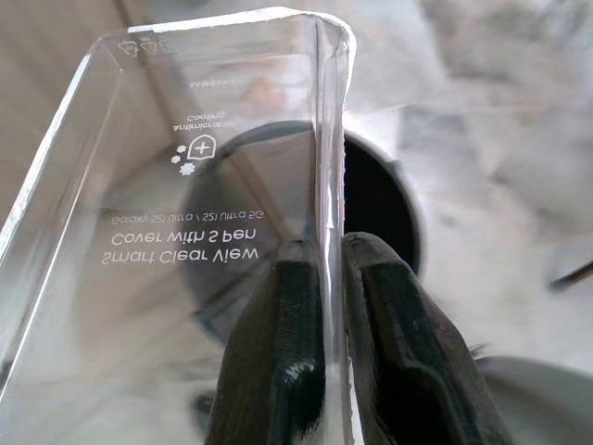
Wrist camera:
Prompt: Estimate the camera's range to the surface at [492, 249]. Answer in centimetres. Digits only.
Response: 82

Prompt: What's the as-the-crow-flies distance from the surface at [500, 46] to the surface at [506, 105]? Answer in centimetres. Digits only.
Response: 16

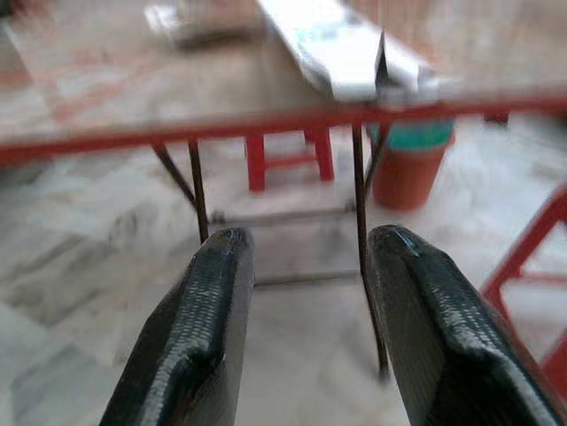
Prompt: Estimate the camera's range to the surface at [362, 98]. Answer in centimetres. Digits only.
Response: 24

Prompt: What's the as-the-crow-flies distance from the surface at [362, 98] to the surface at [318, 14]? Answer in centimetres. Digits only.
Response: 15

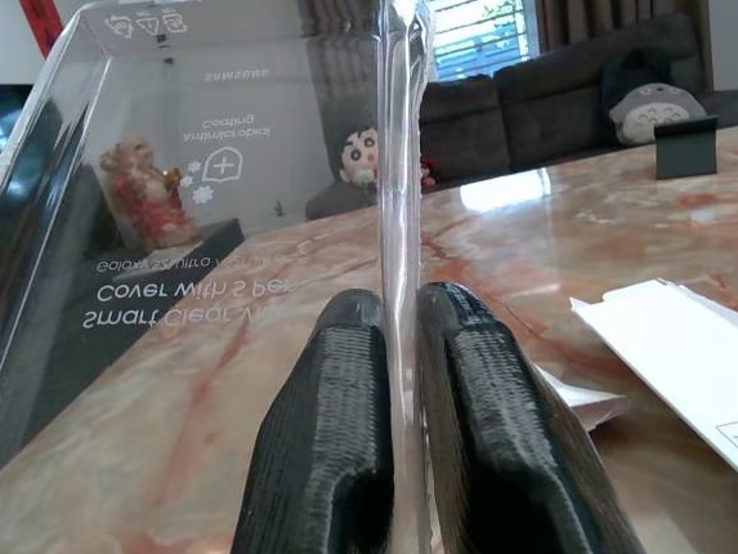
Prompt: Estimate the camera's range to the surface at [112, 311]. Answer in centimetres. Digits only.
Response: 14

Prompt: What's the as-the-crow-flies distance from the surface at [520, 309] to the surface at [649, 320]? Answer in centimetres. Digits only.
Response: 13

